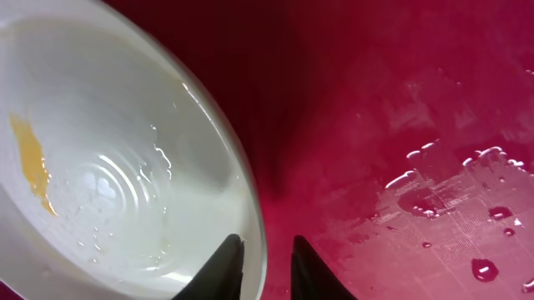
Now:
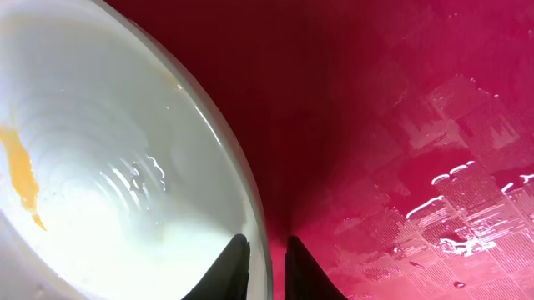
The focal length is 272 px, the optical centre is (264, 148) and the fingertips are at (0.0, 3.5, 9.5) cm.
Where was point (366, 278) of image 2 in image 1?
[350, 242]
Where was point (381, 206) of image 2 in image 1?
[363, 178]
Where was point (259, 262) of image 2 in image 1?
[255, 232]
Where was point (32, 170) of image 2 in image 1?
[43, 159]
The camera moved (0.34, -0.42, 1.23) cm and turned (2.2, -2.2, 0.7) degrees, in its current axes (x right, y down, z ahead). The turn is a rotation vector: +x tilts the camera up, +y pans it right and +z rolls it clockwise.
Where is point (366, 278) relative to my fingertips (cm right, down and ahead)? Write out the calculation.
Match in image 1: (350, 242)
Lens distortion: small
With the camera's turn undone = (350, 242) rotated by (-2.2, 2.2, -0.7) degrees = (364, 254)
Parallax in y = 254 - 278 = -24 px
Pixels from centre = 254 - 148 = 106 px
Depth = (focal length × move down - pixels from centre × move ahead) / parallax = (272 × (-0.42) - 106 × 1.23) / (-24) = (-114.24 - 130.38) / (-24) = -244.62 / (-24) = 10.2 cm
Right of the camera = (x - centre x) × depth / focal length = (366 - 264) × 10.2 / 272 = 3.8 cm
Down from the camera = (y - centre y) × depth / focal length = (278 - 148) × 10.2 / 272 = 4.9 cm
From the fingertips = (right, down, depth) - fingertips = (3.8, 4.9, 10.2) - (0.0, 3.5, 9.5) = (3.8, 1.4, 0.7) cm
Would the fingertips close on that exact spot? maybe
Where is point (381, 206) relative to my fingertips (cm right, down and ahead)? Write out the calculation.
Match in image 1: (363, 178)
Lens distortion: small
With the camera's turn undone = (363, 178) rotated by (-2.2, 2.2, -0.7) degrees = (376, 188)
Parallax in y = 188 - 206 = -18 px
Pixels from centre = 188 - 148 = 40 px
Depth = (focal length × move down - pixels from centre × move ahead) / parallax = (272 × (-0.42) - 40 × 1.23) / (-18) = (-114.24 - 49.2) / (-18) = -163.44 / (-18) = 9.1 cm
Right of the camera = (x - centre x) × depth / focal length = (381 - 264) × 9.1 / 272 = 3.9 cm
Down from the camera = (y - centre y) × depth / focal length = (206 - 148) × 9.1 / 272 = 1.9 cm
From the fingertips = (right, down, depth) - fingertips = (3.9, 1.9, 9.1) - (0.0, 3.5, 9.5) = (3.9, -1.6, -0.4) cm
Would the fingertips close on that exact spot? maybe
